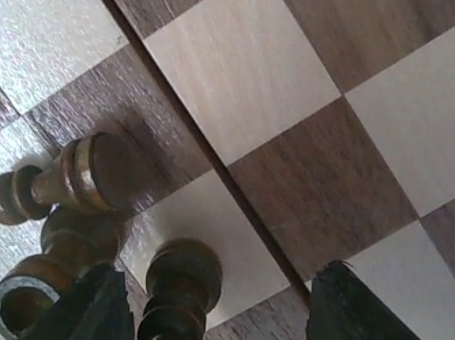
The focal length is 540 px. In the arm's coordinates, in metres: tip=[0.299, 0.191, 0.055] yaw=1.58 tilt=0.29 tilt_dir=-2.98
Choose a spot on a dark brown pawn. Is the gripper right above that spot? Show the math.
Dark brown pawn: at (185, 275)
Spot straight below the gripper: (220, 263)
Offset right in the picture ~ -0.006 m
Offset up in the picture ~ -0.002 m
Picture right, in the arm's axes = (cos(yaw), sin(yaw)) = (cos(1.58), sin(1.58)) = (-0.009, 1.000)
Picture up, in the arm's axes = (-sin(yaw), cos(yaw)) = (-1.000, -0.009)
Move = offset right * picture right + offset up * picture up = -0.006 * (-0.009, 1.000) + (-0.002) * (-1.000, -0.009) = (0.002, -0.006) m
Target = tip + move = (0.299, 0.191) + (0.002, -0.006) = (0.301, 0.185) m
Distance to move = sqrt(0.002**2 + (-0.006)**2) = 0.006 m
Lined up (within 0.02 m)? 0.006 < 0.02, so yes
